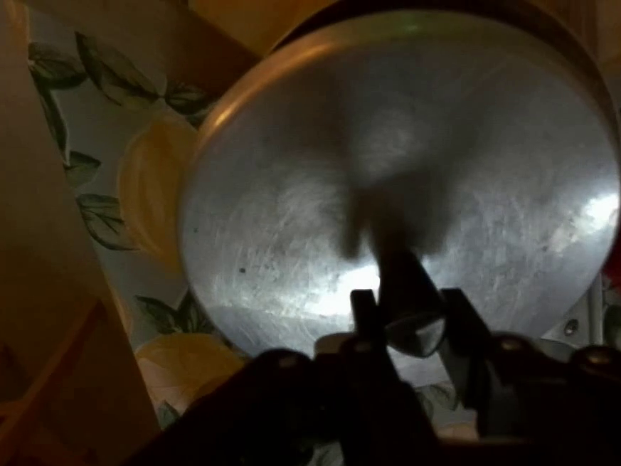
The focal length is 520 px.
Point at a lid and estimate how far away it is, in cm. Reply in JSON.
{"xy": [285, 213], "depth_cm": 16.8}
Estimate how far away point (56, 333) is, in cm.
128.4
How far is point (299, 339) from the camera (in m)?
0.20
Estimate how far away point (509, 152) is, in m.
0.15
